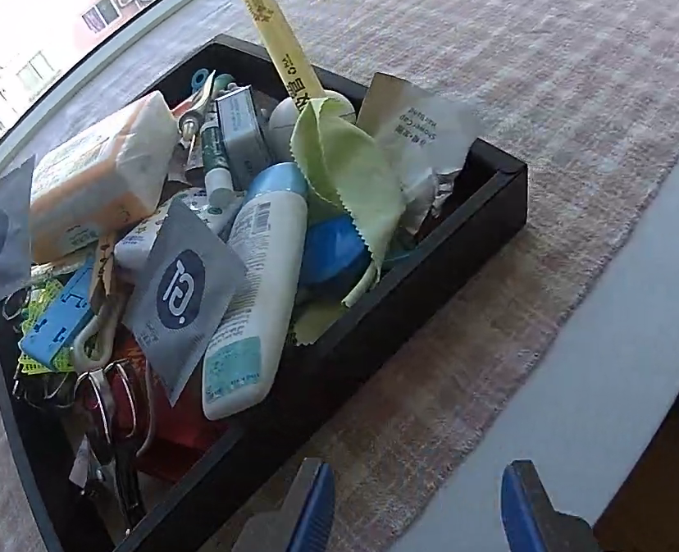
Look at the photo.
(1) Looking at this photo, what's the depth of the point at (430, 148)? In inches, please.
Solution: 10.3 inches
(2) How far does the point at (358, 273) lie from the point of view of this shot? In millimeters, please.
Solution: 237 millimeters
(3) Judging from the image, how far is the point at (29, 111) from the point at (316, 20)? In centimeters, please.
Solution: 44.3 centimeters
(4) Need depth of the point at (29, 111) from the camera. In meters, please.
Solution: 0.608 meters
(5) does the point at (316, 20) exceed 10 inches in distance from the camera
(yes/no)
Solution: yes
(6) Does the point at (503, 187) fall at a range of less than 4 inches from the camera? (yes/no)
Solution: no
